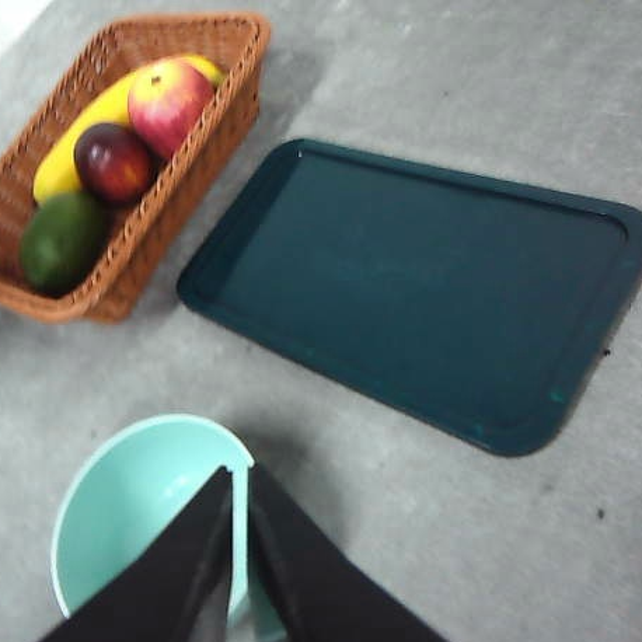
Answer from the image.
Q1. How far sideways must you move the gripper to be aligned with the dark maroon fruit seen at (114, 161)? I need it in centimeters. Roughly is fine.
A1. 9cm left

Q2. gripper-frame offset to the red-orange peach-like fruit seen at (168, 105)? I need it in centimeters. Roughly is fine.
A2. 5cm left, 6cm up, 39cm forward

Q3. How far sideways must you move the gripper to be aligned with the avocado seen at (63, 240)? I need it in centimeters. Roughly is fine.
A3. 13cm left

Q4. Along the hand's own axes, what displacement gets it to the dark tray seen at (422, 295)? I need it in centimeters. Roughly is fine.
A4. 11cm right, 4cm down, 26cm forward

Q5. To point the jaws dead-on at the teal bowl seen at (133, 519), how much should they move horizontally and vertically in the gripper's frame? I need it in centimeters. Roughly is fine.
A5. 6cm left, 16cm down

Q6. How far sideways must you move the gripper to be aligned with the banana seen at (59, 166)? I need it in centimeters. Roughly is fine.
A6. 14cm left

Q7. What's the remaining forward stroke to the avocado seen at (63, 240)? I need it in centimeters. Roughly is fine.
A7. 35cm

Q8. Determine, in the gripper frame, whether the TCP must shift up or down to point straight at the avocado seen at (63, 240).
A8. down

